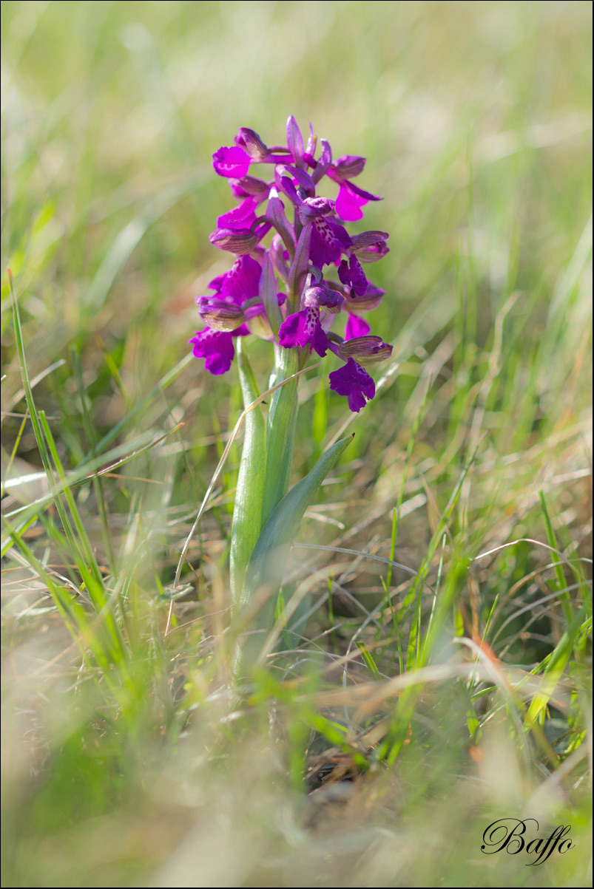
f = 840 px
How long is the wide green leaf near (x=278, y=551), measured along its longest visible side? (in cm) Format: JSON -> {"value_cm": 5.4}
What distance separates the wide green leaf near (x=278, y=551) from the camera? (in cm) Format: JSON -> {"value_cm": 18.2}
